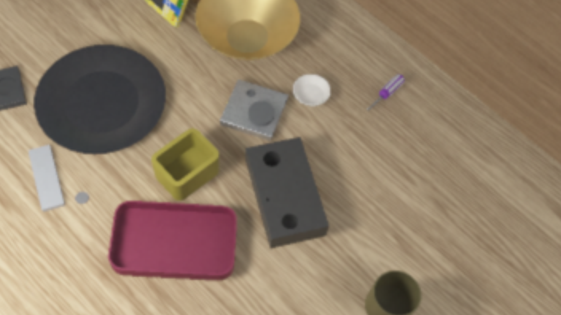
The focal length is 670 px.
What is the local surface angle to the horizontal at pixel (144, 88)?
Approximately 17 deg
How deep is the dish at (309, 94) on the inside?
Approximately 0.01 m
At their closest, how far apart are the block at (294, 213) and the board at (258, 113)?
Approximately 0.02 m
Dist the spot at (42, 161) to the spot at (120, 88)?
Approximately 0.16 m
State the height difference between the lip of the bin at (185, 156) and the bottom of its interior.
Approximately 0.04 m
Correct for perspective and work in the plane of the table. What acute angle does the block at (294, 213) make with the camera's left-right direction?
Approximately 75 deg
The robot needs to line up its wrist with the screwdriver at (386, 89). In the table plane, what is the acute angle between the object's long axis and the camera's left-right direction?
Approximately 48 deg
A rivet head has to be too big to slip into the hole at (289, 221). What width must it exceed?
Approximately 0.02 m
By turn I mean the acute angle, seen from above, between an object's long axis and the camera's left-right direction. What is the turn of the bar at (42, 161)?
Approximately 70 deg
